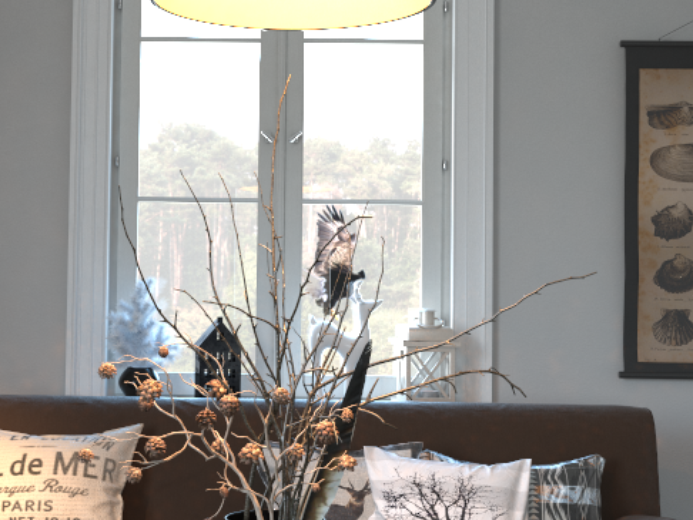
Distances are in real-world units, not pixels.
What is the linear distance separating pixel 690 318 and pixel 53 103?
2.27 m

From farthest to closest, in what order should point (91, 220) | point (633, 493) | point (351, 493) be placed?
1. point (91, 220)
2. point (633, 493)
3. point (351, 493)

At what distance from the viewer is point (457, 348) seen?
4314 millimetres

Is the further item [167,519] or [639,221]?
[639,221]

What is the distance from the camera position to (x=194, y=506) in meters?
3.62

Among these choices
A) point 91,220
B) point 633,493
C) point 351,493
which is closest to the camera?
point 351,493

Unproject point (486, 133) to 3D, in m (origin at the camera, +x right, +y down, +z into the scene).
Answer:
(0.47, -0.43, 4.31)

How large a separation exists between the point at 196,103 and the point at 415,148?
0.77 m

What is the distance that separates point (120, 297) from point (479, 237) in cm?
124

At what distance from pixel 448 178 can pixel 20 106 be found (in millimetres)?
1496

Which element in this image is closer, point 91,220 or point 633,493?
point 633,493

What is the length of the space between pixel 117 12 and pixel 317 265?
113 centimetres

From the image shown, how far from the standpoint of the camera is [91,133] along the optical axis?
14.0ft

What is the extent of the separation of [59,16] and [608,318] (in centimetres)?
214

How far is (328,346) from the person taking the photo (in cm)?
413

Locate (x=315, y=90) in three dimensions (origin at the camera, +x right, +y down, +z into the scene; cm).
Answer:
(-11, -59, 437)

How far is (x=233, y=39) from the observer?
171 inches

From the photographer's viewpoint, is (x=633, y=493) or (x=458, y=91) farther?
(x=458, y=91)

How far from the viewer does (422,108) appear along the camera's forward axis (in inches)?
172

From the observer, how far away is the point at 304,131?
436 cm

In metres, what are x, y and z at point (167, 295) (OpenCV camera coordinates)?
(-0.62, 0.12, 4.33)

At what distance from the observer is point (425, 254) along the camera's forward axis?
437cm

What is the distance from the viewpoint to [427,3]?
2.26 meters
